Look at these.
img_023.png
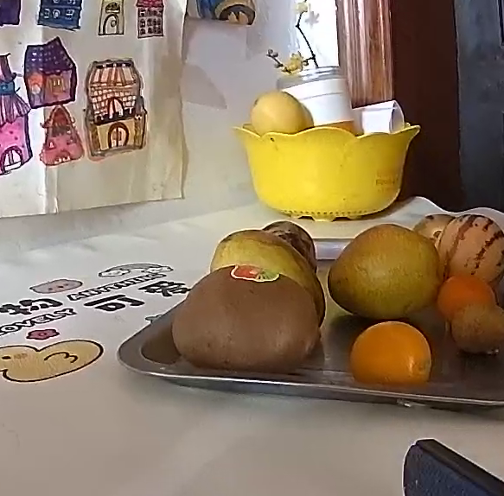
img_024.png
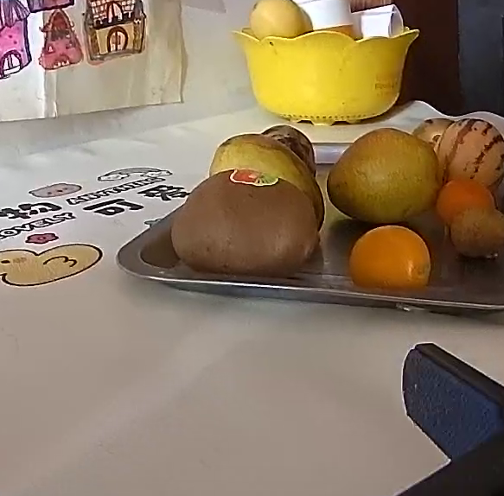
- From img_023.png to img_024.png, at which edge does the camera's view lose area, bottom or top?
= top
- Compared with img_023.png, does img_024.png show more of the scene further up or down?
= down
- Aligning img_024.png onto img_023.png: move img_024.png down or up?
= down
